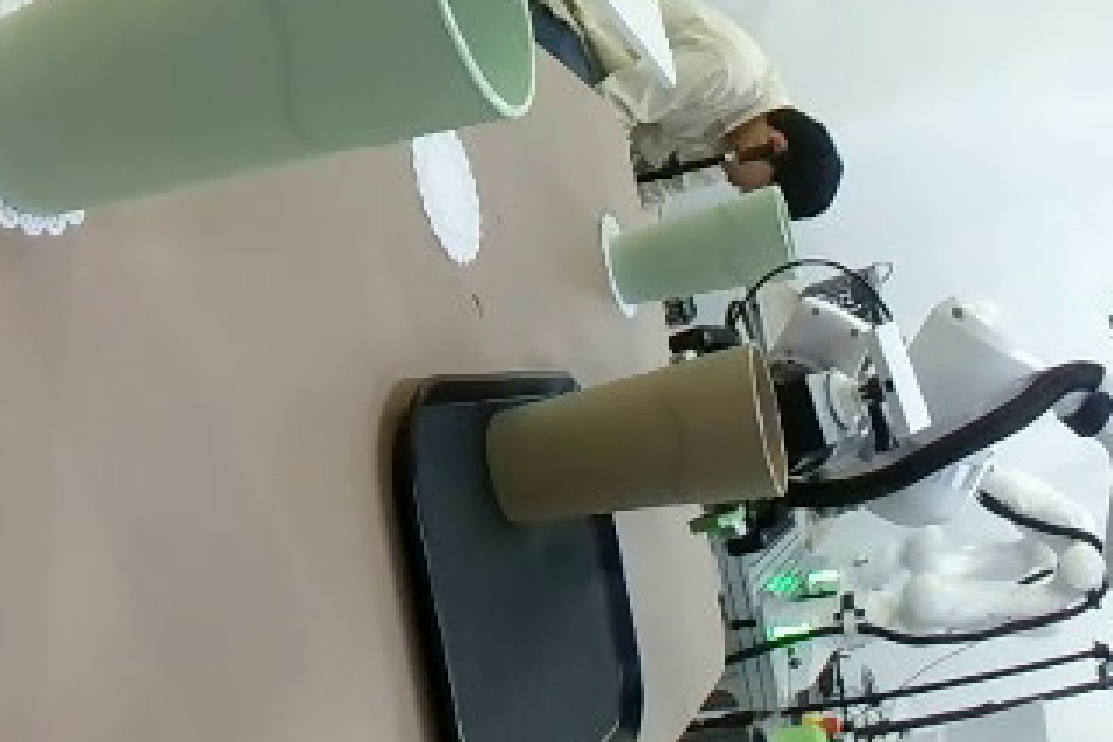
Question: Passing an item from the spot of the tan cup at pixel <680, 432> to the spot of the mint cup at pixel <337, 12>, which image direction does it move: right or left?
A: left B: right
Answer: A

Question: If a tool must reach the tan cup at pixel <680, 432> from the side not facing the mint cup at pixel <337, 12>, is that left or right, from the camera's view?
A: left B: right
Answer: B

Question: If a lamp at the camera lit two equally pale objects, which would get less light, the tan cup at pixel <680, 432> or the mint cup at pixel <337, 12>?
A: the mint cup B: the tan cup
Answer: B

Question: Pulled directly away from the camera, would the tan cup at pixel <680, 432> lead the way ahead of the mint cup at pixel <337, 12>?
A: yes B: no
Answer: A

